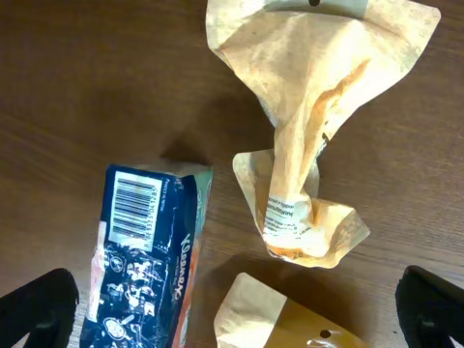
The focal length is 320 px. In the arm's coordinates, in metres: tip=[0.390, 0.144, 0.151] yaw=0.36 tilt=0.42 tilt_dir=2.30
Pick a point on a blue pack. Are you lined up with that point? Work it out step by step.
Blue pack: pixel (147, 249)
Where the gripper would land: (270, 222)
Error right in the picture ~ -0.076 m
Error up in the picture ~ -0.020 m
Picture right, in the arm's axes = (cos(yaw), sin(yaw)) = (cos(0.36), sin(0.36)) = (0.936, 0.352)
Picture up, in the arm's axes = (-sin(yaw), cos(yaw)) = (-0.352, 0.936)
Move = error right * picture right + error up * picture up = -0.076 * (0.936, 0.352) + (-0.020) * (-0.352, 0.936) = (-0.064, -0.045) m
Goal = tip + move = (0.390, 0.144) + (-0.064, -0.045) = (0.326, 0.099) m
Length of the move = sqrt((-0.064)**2 + (-0.045)**2) = 0.078 m
Lined up (within 0.02 m)? 0.078 >= 0.02, so no
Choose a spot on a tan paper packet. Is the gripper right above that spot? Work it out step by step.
Tan paper packet: pixel (319, 57)
Where the gripper would land: (270, 222)
Error right in the picture ~ 0.028 m
Error up in the picture ~ 0.099 m
Picture right, in the arm's axes = (cos(yaw), sin(yaw)) = (cos(0.36), sin(0.36)) = (0.936, 0.352)
Picture up, in the arm's axes = (-sin(yaw), cos(yaw)) = (-0.352, 0.936)
Move = error right * picture right + error up * picture up = 0.028 * (0.936, 0.352) + 0.099 * (-0.352, 0.936) = (-0.009, 0.103) m
Goal = tip + move = (0.390, 0.144) + (-0.009, 0.103) = (0.381, 0.247) m
Length of the move = sqrt((-0.009)**2 + 0.103**2) = 0.103 m
Lined up (within 0.02 m)? 0.103 >= 0.02, so no
